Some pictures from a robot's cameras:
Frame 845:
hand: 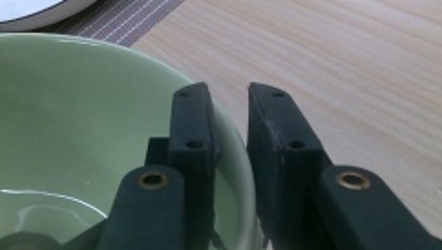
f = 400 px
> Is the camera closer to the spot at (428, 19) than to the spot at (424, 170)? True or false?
False.
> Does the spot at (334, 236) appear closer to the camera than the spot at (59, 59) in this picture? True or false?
True.
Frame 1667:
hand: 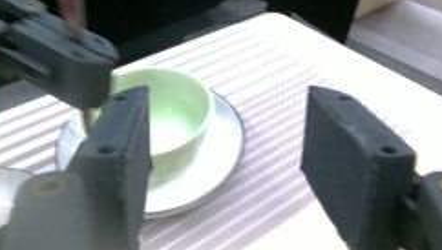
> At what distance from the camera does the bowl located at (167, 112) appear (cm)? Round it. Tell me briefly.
Approximately 41 cm.
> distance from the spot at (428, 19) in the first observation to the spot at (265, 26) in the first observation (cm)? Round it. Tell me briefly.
Estimated: 9 cm.
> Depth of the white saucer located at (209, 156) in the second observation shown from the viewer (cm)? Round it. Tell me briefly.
It's 40 cm away.
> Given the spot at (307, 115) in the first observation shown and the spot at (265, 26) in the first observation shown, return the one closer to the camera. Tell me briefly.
The spot at (307, 115) in the first observation shown is nearer the lens.
